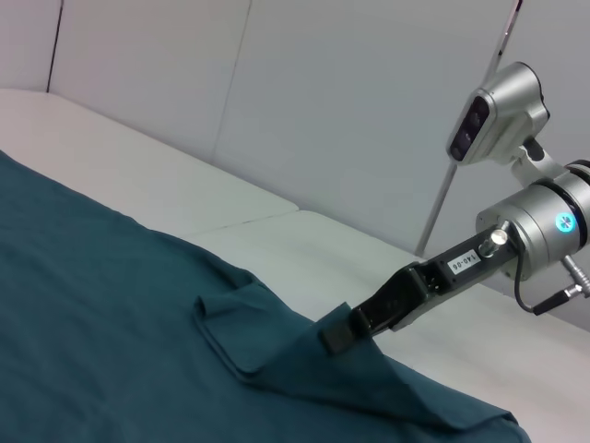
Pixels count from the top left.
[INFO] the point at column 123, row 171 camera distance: 30 inches
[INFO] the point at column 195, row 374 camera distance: 15 inches
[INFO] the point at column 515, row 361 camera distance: 22 inches
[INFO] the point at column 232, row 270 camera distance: 20 inches
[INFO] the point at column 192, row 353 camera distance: 16 inches
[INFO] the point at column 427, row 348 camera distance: 21 inches
